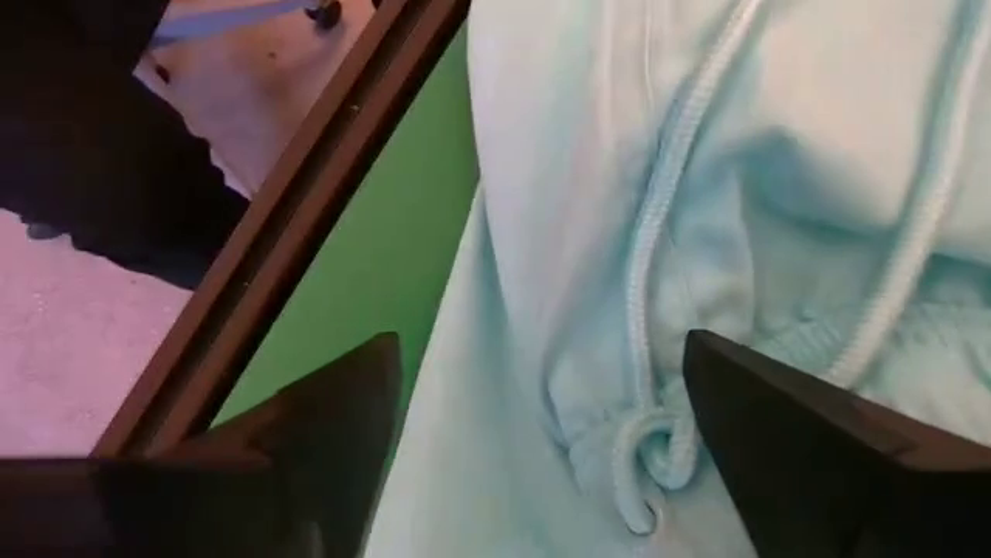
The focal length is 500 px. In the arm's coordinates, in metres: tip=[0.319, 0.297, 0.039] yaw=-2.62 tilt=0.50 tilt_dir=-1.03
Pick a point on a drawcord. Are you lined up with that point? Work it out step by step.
Drawcord: pixel (661, 417)
Going straight down, the gripper lands at: (538, 364)
Gap right in the image: about 0.027 m
Gap up in the image: about -0.011 m
Image right, in the arm's axes = (cos(yaw), sin(yaw)) = (cos(-2.62), sin(-2.62)) = (-0.867, -0.498)
Image up, in the arm's axes = (-sin(yaw), cos(yaw)) = (0.498, -0.867)
Move = gap right * image right + gap up * image up = 0.027 * (-0.867, -0.498) + (-0.011) * (0.498, -0.867) = (-0.029, -0.004) m
Goal = tip + move = (0.319, 0.297) + (-0.029, -0.004) = (0.290, 0.293) m
Distance to move = sqrt((-0.029)^2 + (-0.004)^2) = 0.029 m
Lined up (within 0.02 m)? 0.029 >= 0.02, so no
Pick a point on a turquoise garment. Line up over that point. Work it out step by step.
Turquoise garment: pixel (734, 144)
Going straight down, the gripper lands at: (538, 364)
Gap right in the image: about 0.045 m
Gap up in the image: about 0.052 m
Image right, in the arm's axes = (cos(yaw), sin(yaw)) = (cos(-2.62), sin(-2.62)) = (-0.867, -0.498)
Image up, in the arm's axes = (-sin(yaw), cos(yaw)) = (0.498, -0.867)
Move = gap right * image right + gap up * image up = 0.045 * (-0.867, -0.498) + 0.052 * (0.498, -0.867) = (-0.013, -0.067) m
Goal = tip + move = (0.319, 0.297) + (-0.013, -0.067) = (0.306, 0.230) m
Distance to move = sqrt((-0.013)^2 + (-0.067)^2) = 0.068 m
Lined up to begin with (within 0.02 m)? 0.068 >= 0.02, so no
